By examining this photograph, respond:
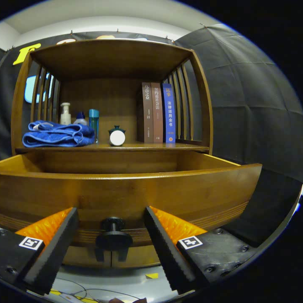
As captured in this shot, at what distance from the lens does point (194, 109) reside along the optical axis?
3.264 feet

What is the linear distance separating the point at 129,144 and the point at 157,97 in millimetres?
242

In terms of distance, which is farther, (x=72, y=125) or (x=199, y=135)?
(x=199, y=135)

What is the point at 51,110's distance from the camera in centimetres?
43.5

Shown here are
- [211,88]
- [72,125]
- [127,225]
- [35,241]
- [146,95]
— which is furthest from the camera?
[211,88]

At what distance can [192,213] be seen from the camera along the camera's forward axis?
167mm

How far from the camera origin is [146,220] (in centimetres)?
13.9

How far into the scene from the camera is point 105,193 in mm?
128

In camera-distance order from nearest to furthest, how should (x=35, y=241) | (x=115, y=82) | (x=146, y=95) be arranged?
(x=35, y=241) → (x=146, y=95) → (x=115, y=82)

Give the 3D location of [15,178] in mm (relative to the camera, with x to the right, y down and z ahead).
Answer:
(-146, 34, 94)

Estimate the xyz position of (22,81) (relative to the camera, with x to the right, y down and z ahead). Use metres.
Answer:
(-0.329, -0.242, 0.205)

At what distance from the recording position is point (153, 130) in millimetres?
504

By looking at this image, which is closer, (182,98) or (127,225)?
(127,225)

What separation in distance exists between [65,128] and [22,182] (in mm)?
246

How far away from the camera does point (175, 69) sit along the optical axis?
0.485 meters

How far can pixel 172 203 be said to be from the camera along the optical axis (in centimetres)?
15.3

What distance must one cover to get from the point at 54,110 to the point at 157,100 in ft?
1.521

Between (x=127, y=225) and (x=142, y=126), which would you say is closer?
(x=127, y=225)

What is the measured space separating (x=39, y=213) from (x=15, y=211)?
0.139 feet

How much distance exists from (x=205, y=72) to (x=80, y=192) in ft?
3.922

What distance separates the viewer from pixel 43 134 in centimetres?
25.5

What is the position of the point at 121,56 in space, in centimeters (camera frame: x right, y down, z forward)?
(-7.3, -39.5, 37.8)

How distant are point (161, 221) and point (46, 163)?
0.369 metres
